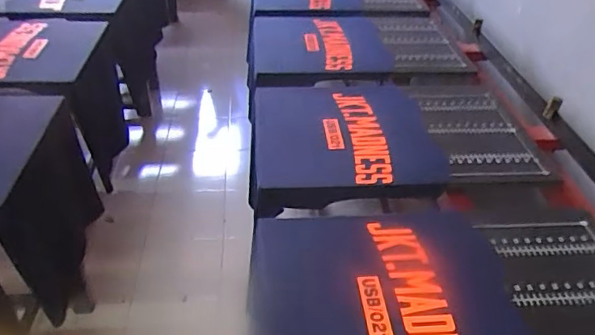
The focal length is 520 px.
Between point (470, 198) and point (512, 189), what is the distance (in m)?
0.086

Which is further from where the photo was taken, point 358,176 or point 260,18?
point 260,18

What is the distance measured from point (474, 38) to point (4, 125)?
1279 millimetres

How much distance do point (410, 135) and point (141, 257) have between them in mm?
1274

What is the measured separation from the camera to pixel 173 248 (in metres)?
1.988

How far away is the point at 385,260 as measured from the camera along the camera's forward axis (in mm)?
823

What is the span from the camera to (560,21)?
4.777 feet

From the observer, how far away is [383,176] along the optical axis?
39.11 inches

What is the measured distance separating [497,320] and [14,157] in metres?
1.049

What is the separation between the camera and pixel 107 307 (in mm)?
1808

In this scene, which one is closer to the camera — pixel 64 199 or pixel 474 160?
pixel 474 160

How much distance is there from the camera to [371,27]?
59.51 inches

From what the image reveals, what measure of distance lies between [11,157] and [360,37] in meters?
0.948

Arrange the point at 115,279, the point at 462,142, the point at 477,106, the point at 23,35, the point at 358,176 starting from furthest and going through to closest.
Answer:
the point at 115,279, the point at 23,35, the point at 477,106, the point at 462,142, the point at 358,176

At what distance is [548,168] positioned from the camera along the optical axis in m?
1.021

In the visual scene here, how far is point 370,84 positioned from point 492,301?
67.4 centimetres

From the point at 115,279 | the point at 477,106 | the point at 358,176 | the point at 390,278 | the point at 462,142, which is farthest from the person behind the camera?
the point at 115,279

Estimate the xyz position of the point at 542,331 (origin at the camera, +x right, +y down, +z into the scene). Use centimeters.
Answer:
(34.6, 23.1, 73.2)

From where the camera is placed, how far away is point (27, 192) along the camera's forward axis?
3.949 ft

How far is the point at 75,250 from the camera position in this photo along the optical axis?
126.7 centimetres

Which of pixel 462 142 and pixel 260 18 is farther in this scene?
pixel 260 18

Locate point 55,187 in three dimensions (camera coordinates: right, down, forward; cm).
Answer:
(-57.3, 4.7, 123.1)

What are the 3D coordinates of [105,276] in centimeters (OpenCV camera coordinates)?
(-71.7, 40.6, 194.0)
